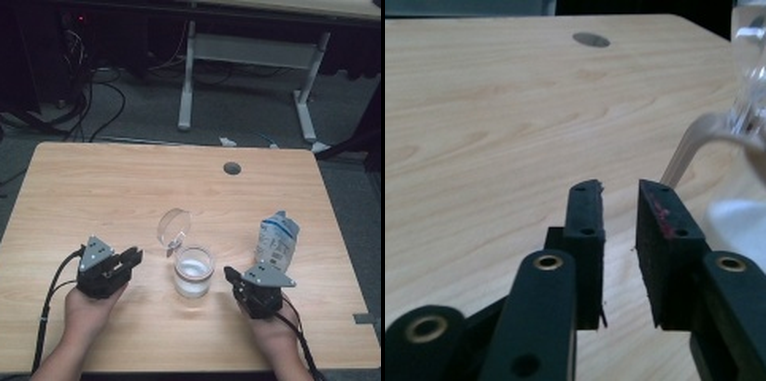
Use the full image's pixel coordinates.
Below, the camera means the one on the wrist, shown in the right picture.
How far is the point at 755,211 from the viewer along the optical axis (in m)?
0.149

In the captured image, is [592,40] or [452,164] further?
[592,40]

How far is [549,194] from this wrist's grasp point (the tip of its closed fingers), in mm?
116

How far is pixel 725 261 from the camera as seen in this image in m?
0.072

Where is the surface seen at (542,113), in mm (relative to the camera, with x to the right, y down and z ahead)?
(-28, -66, 295)

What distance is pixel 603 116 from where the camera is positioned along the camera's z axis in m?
0.308

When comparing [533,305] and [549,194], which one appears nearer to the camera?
[533,305]

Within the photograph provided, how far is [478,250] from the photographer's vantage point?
7.32 inches

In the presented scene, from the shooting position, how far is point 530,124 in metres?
0.279

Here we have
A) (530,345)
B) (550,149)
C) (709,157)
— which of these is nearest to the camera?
(530,345)

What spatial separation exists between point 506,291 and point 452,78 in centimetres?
22.1

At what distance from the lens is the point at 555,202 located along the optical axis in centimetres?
22.1

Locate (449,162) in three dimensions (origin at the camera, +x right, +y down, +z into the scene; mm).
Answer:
(-84, -19, 232)

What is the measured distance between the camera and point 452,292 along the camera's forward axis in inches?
6.54

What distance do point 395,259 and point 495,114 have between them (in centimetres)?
14.6

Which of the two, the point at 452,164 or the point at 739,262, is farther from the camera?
the point at 452,164

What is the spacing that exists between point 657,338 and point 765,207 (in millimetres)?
80

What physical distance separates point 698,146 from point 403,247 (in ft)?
0.505

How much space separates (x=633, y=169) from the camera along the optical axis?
0.260 metres

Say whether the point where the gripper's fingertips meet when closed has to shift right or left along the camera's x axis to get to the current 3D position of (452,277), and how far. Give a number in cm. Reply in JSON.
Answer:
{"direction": "left", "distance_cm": 7.4}

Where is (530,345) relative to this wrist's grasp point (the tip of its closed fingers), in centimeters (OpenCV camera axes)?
(-2.0, 1.5, -6.3)

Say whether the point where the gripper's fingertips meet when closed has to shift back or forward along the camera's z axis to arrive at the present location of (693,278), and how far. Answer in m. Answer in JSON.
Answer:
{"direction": "back", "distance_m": 0.037}

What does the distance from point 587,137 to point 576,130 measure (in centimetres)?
1.1

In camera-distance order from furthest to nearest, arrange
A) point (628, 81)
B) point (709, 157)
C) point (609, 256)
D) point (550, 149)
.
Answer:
point (628, 81) > point (709, 157) > point (550, 149) > point (609, 256)

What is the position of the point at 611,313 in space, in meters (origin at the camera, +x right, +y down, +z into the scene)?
(0.018, 0.061, 0.171)

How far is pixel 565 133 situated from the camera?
0.914ft

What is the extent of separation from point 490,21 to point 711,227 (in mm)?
384
